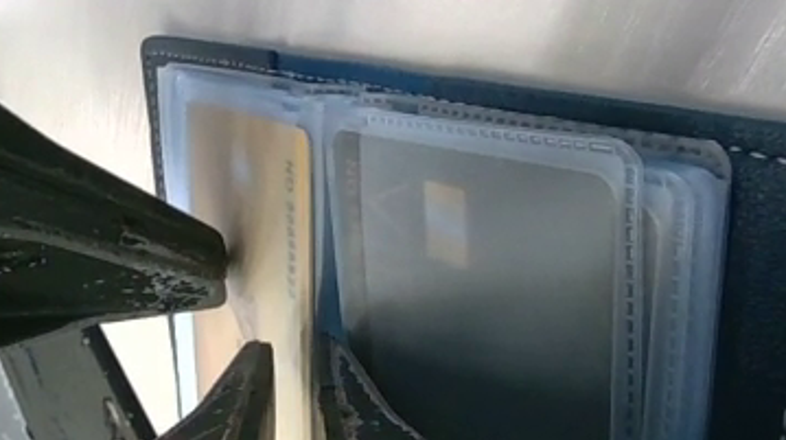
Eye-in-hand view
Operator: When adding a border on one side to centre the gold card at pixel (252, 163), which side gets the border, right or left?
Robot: left
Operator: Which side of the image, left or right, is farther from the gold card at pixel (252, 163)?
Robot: right
